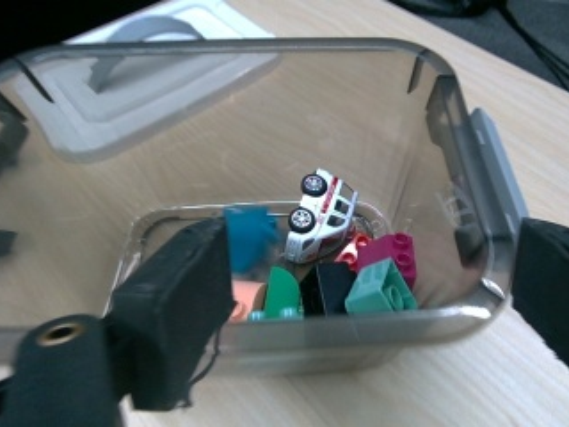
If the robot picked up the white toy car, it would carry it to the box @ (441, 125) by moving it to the right in the frame.
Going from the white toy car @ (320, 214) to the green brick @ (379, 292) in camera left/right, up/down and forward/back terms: 0.030 meters right, 0.036 meters down and 0.068 meters back.
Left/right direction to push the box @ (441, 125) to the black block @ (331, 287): left.
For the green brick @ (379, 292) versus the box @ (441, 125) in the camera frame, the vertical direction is down.
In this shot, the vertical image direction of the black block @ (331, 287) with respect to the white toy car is down.
